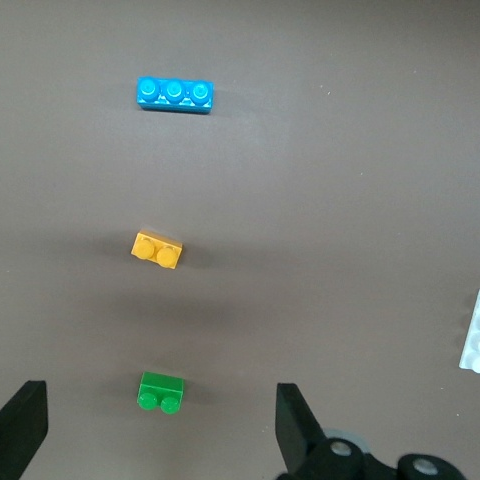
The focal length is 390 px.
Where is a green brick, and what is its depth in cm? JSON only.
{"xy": [161, 391], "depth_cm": 55.7}
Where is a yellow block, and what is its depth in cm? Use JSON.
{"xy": [157, 249], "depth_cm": 51.9}
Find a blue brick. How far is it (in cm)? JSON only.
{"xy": [175, 94], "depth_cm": 47.5}
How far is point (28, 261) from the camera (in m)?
0.56
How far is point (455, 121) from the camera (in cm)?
52.6
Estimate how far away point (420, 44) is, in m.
0.51
